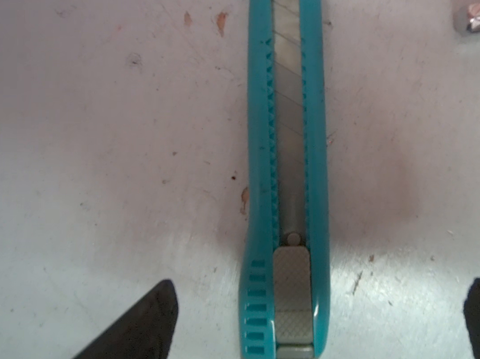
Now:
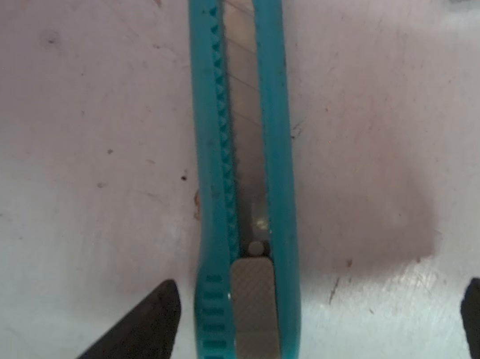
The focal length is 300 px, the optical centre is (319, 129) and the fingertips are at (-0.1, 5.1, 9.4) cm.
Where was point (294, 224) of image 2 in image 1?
[327, 219]
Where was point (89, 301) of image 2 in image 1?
[147, 282]
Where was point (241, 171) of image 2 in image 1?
[283, 172]
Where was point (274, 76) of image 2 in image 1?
[315, 94]
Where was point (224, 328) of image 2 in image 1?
[265, 307]
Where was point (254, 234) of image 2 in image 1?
[293, 226]
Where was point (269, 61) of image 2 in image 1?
[312, 82]
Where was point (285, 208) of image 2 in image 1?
[320, 205]
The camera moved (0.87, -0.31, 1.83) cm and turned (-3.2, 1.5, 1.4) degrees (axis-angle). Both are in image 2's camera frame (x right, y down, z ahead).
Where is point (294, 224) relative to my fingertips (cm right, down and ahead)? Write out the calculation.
Match in image 1: (327, 219)
Lens distortion: small
Corrected for the turn = (327, 219) rotated by (3.2, -1.5, -1.4) degrees = (321, 201)
Shift in x = 321 − 294 = 27 px
Pixels from centre = 321 − 319 = 2 px
Depth = (focal length × move right − pixels from centre × move ahead) ÷ shift = (300 × 0.87 − 2 × 1.83) ÷ 27 = (261 − 3.66) ÷ 27 = 257.34 ÷ 27 = 9.5 cm
Right of the camera ≈ -0.8 cm
Down from the camera ≈ 2.8 cm
From the fingertips = (right, down, depth) − fingertips = (-0.8, 2.8, 9.5) − (-0.1, 5.1, 9.4) = (-0.7, -2.3, 0.1) cm
Between the fingers? no
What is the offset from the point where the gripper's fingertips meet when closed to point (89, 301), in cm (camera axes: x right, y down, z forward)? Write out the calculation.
Match in image 1: (147, 282)
Lens distortion: small
Corrected for the turn = (147, 282) rotated by (3.2, -1.5, -1.4) degrees = (145, 268)
Shift in x = 145 − 89 = 56 px
Pixels from centre = 145 − 319 = -174 px
Depth = (focal length × move right − pixels from centre × move ahead) ÷ shift = (300 × 0.87 − (-174) × 1.83) ÷ 56 = (261 − (-318.42)) ÷ 56 = 579.42 ÷ 56 = 10.3 cm
Right of the camera ≈ -7.9 cm
Down from the camera ≈ 5.6 cm
From the fingertips = (right, down, depth) − fingertips = (-7.9, 5.6, 10.3) − (-0.1, 5.1, 9.4) = (-7.8, 0.5, 0.9) cm
Between the fingers? no
